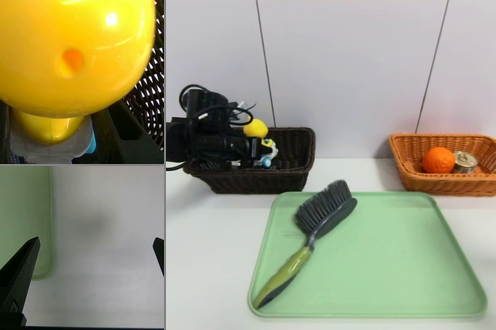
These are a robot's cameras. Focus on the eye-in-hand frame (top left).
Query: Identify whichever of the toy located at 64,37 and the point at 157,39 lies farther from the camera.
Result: The point at 157,39 is more distant.
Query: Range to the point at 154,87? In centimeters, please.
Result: The point at 154,87 sits about 21.5 centimeters away.
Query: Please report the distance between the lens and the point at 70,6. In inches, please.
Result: Around 2.2 inches.
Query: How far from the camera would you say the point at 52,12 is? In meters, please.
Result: The depth is 0.054 meters.
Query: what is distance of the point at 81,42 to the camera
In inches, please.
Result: Depth: 2.3 inches.
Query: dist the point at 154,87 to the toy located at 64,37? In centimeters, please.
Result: Somewhere around 17.4 centimeters.
